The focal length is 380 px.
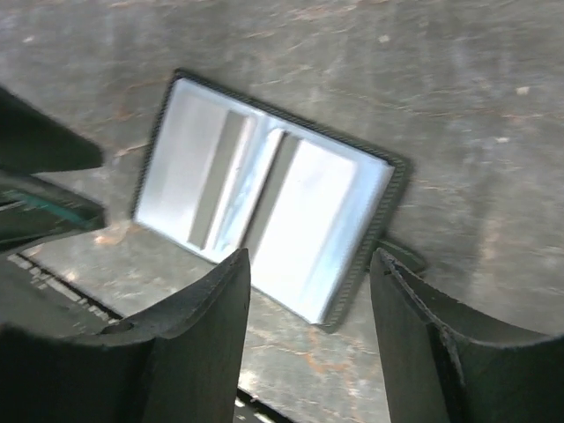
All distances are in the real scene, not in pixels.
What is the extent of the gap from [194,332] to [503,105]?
0.565 ft

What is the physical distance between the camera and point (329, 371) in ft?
0.717

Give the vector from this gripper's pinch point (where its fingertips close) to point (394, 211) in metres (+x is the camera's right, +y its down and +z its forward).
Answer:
(0.048, -0.018, 0.048)

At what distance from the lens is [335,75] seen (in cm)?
20.6

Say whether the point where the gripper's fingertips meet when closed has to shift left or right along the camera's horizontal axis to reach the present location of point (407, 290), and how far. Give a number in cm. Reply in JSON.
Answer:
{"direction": "right", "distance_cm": 2.2}

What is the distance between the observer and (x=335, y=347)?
21.6 centimetres

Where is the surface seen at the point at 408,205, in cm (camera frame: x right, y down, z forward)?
(6.6, -0.3, 19.4)

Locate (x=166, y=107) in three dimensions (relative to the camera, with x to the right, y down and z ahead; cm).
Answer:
(-7.2, -6.6, 24.7)

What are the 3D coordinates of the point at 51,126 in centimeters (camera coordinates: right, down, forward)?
(-12.8, -4.8, 22.4)

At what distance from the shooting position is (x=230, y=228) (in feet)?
0.753

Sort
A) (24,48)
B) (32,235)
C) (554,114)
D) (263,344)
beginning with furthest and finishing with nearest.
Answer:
(24,48), (263,344), (32,235), (554,114)

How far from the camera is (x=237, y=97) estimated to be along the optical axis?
0.226 meters

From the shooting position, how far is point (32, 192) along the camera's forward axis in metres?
0.175

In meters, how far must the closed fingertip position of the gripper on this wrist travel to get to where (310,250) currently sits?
0.061

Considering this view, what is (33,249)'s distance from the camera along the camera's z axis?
1.038 feet

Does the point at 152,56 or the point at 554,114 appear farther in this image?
the point at 152,56

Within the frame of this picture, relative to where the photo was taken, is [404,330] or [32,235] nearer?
[404,330]

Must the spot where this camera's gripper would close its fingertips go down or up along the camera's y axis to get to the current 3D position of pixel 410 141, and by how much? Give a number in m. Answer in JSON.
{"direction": "up", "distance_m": 0.053}

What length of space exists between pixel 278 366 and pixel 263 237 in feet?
0.264

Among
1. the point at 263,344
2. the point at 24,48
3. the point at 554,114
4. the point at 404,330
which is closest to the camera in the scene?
the point at 404,330

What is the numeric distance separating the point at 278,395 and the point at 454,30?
226 millimetres

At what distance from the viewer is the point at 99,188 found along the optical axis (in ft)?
0.928

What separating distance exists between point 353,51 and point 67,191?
0.519ft

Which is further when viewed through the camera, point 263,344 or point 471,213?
point 263,344

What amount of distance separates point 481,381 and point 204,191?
201 millimetres

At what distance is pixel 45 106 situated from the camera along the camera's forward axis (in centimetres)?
30.0

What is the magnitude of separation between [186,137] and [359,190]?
11.1 centimetres
